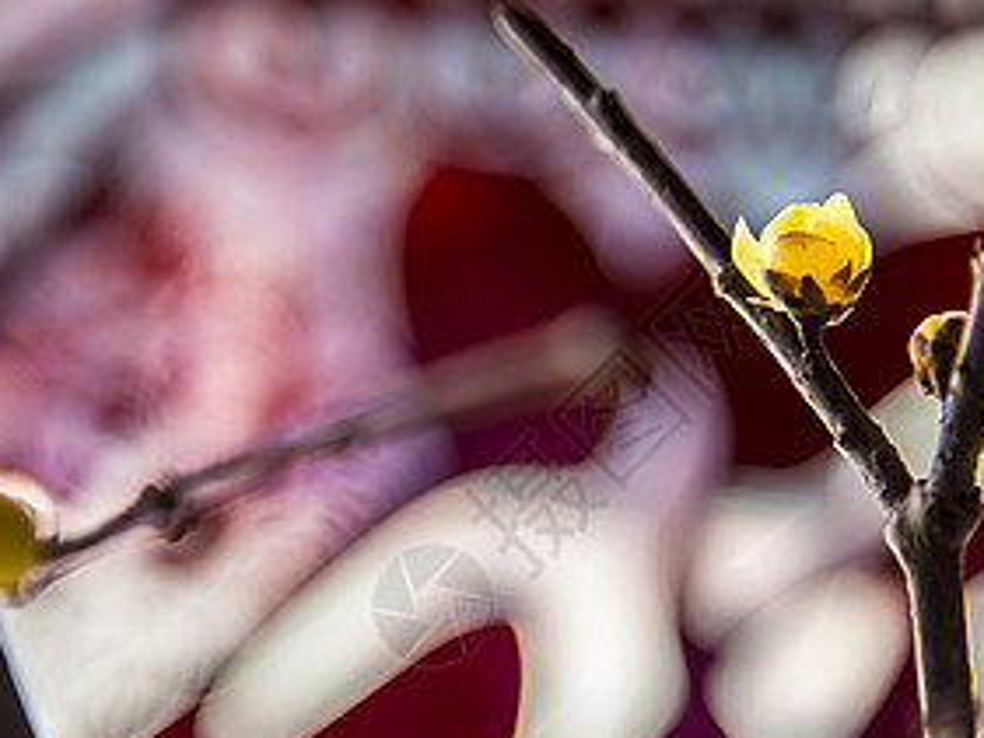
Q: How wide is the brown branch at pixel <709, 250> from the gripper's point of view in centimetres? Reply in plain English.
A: 0.3 centimeters, roughly.
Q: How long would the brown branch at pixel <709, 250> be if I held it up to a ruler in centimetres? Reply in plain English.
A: Best guess, 5.8 centimeters.
